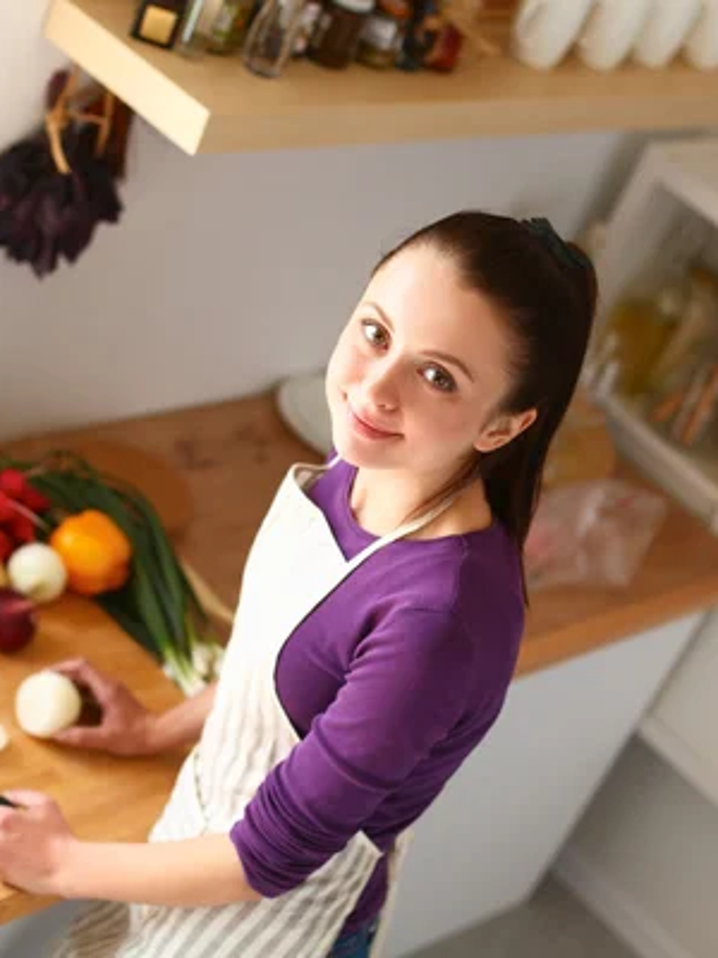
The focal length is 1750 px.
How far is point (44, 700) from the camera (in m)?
1.964
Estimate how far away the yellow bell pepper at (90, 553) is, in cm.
216.0
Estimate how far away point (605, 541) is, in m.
2.637
